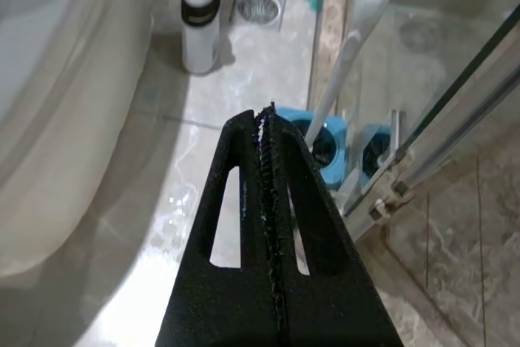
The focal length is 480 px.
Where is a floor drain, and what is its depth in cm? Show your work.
Position in the image: (260, 10)
Edge pixels: (237, 9), (279, 9)
Apparent span = 279 − 237 = 42 px
True span ≈ 8.4 cm
Distance = focal length × true span ÷ apparent span = 480 × 8.4 ÷ 42 = 96.0 cm
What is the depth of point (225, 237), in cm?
74.7
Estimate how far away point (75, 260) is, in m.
0.715
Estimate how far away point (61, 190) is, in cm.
64.9
